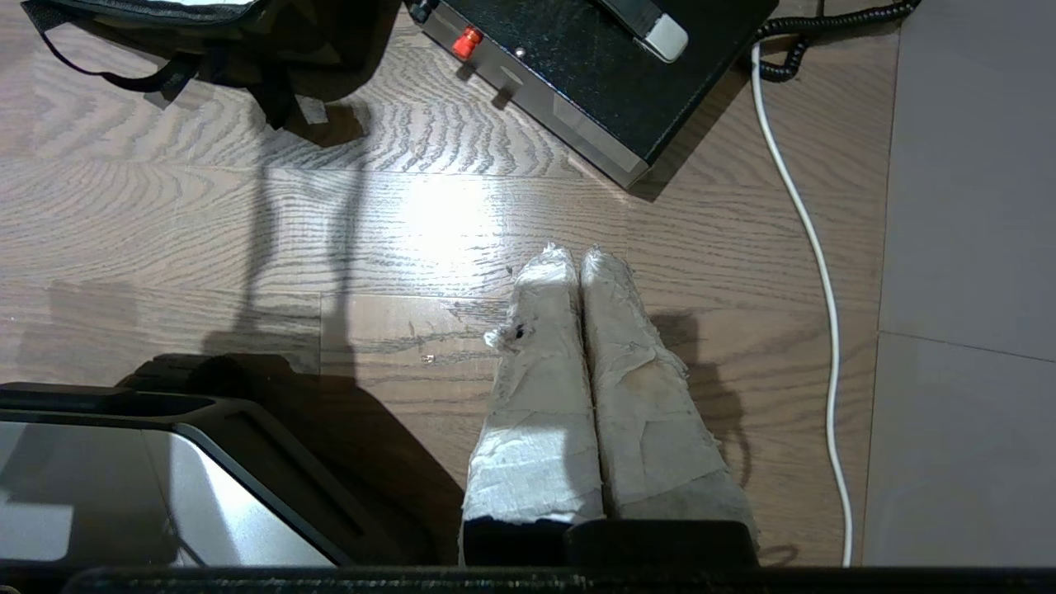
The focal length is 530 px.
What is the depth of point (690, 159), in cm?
56.5
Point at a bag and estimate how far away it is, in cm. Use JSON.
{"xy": [280, 48], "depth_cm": 46.7}
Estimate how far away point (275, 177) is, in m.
0.570
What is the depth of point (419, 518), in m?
0.589
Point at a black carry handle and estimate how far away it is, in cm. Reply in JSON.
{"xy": [167, 81], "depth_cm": 55.6}
